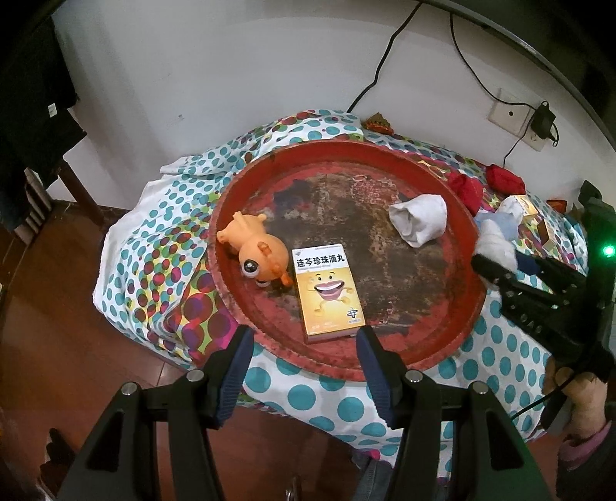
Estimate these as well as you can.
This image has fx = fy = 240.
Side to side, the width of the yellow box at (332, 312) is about 5.0 centimetres.
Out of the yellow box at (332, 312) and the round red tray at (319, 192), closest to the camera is the yellow box.
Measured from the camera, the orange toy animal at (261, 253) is 19.7 centimetres away.
